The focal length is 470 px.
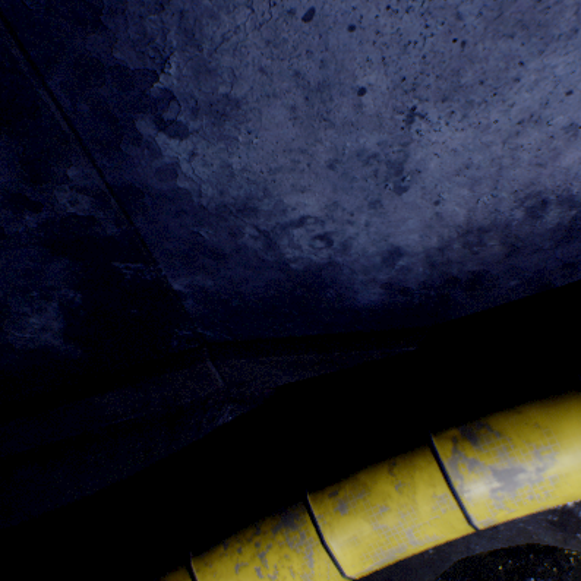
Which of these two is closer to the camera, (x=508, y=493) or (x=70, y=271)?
(x=508, y=493)

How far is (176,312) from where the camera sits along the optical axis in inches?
74.2

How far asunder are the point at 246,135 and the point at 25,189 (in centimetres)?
66

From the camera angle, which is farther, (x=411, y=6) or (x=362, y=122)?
(x=362, y=122)

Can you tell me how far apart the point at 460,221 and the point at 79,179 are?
3.74 feet

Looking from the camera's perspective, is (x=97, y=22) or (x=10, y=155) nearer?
(x=97, y=22)

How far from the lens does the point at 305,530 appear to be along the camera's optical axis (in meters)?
1.51

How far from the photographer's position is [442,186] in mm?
1380

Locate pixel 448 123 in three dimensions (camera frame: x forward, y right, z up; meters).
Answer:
(1.23, 0.40, 0.41)

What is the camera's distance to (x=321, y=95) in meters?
1.19

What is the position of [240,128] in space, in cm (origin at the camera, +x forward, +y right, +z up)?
(127, -13, 41)

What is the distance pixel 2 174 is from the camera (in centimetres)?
133

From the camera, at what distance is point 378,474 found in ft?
4.96

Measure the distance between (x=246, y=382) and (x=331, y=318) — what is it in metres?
0.53

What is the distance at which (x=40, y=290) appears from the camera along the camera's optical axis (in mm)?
1650

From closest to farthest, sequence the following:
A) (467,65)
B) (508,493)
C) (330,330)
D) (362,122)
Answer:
(467,65) < (362,122) < (508,493) < (330,330)

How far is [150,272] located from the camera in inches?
67.1

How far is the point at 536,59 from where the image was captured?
43.6 inches

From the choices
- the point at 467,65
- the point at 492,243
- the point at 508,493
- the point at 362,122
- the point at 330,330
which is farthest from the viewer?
the point at 330,330

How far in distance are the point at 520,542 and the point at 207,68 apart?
1.97m

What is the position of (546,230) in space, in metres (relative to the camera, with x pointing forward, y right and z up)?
(1.49, 0.80, 0.18)

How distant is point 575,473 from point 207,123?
4.70 ft

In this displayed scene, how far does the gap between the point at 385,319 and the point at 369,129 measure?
84 centimetres
